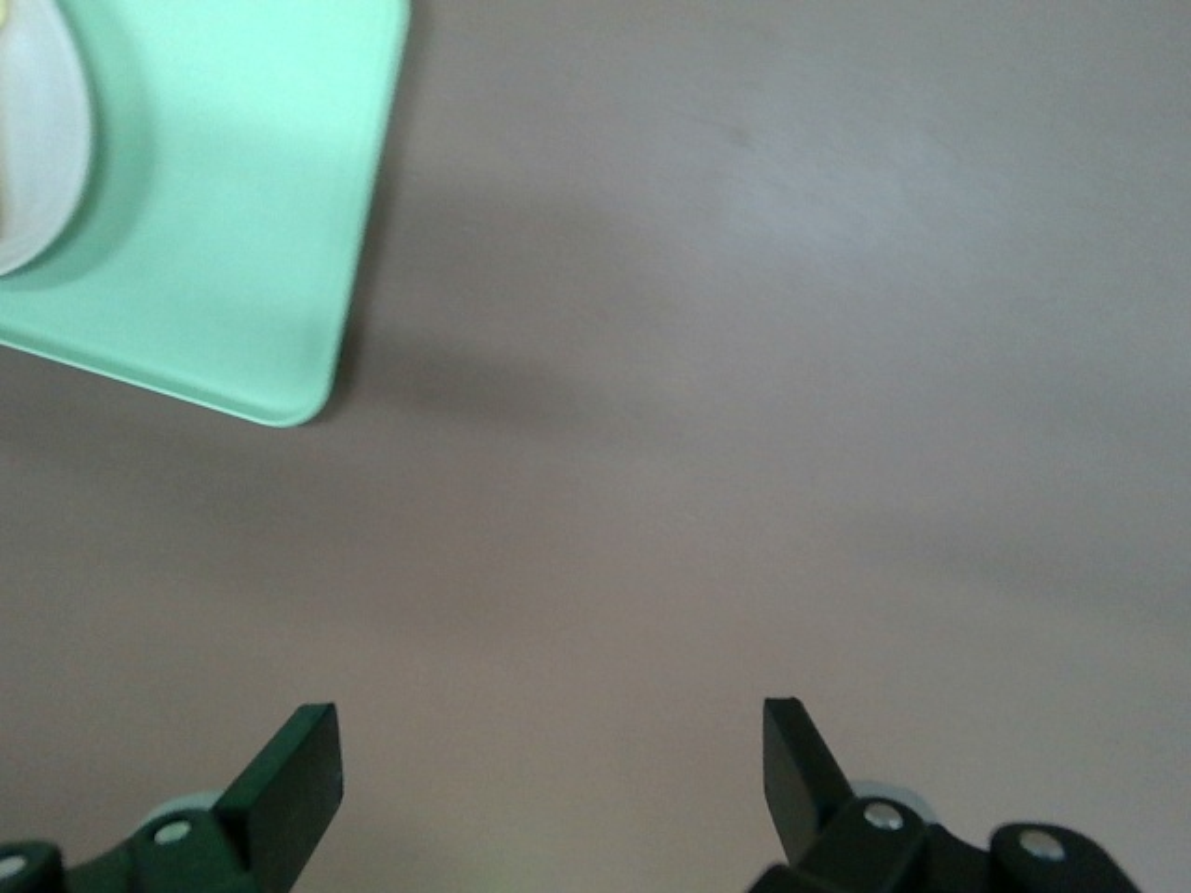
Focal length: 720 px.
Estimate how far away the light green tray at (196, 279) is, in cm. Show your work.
Real size ≈ 14.9 cm
Edges: (96, 161), (366, 218)
Size in the image = √((366 - 96)² + (218 - 161)²) = 276 px
Distance from the camera = focal length × real size / size in the image = 720 × 14.9 / 276 = 38.9 cm
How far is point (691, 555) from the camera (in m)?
0.457
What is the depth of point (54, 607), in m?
0.490
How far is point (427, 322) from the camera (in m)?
0.413
